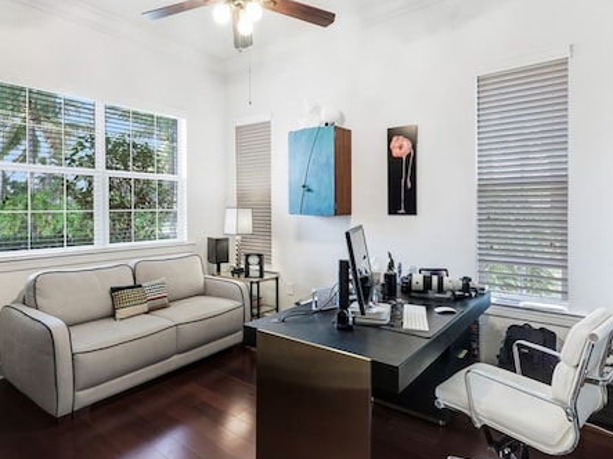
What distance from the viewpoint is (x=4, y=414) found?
2517mm

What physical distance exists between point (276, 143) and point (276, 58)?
92 cm

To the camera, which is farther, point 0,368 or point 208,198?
point 208,198

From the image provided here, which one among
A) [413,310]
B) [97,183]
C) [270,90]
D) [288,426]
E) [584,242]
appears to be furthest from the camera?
[270,90]

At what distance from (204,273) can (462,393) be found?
10.2 feet

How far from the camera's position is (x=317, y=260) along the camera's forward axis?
13.4ft

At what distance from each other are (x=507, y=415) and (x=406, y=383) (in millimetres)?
552

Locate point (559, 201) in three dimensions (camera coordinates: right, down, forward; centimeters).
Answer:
(176, -20, 284)

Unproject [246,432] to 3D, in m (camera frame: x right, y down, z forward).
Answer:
(-0.37, 1.23, 2.42)

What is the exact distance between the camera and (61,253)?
10.9 feet

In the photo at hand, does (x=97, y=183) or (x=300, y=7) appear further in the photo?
(x=97, y=183)

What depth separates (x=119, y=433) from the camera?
236 centimetres

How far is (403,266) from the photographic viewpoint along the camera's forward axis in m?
3.51

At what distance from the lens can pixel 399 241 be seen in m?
3.52

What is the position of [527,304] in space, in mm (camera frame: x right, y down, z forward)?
(1589, 538, 2946)

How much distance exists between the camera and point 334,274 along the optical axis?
3.95m

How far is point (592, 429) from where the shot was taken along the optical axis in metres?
2.54

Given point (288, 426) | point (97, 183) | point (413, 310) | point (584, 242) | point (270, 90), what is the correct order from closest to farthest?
1. point (288, 426)
2. point (413, 310)
3. point (584, 242)
4. point (97, 183)
5. point (270, 90)

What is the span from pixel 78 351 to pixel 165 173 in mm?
2277

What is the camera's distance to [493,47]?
300cm

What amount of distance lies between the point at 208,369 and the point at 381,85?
291 centimetres

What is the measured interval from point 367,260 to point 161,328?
1691mm
